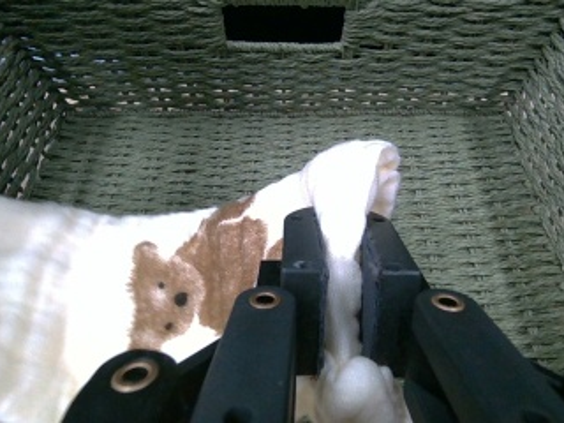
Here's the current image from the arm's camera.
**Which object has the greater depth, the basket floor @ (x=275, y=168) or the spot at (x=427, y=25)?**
the basket floor @ (x=275, y=168)

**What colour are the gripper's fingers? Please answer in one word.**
Black

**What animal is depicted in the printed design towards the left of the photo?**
A brown bear

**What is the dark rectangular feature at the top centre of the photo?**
A handle opening

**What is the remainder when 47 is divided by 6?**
The remainder when 47 is divided by 6 is 5.

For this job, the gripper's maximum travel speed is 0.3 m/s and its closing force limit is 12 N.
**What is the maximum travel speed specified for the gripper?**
0.3 m/s

